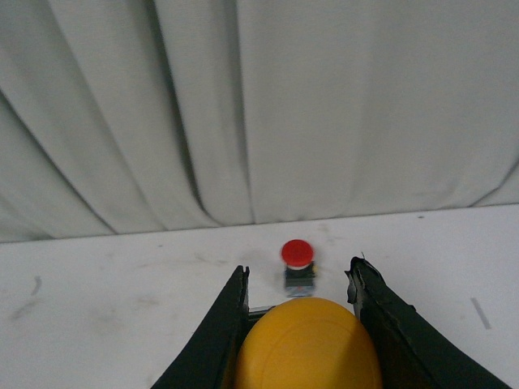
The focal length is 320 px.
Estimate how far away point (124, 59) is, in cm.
29.3
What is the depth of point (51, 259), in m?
0.51
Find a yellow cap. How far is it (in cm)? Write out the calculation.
Pixel: (308, 347)
Edges: (243, 343), (371, 343)
Span in pixels = 371 - 243 = 128 px
Actual span ≈ 3.1 cm
Depth = focal length * actual span / span in pixels = 320 * 3.1 / 128 = 7.8 cm
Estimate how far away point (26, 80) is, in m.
0.32
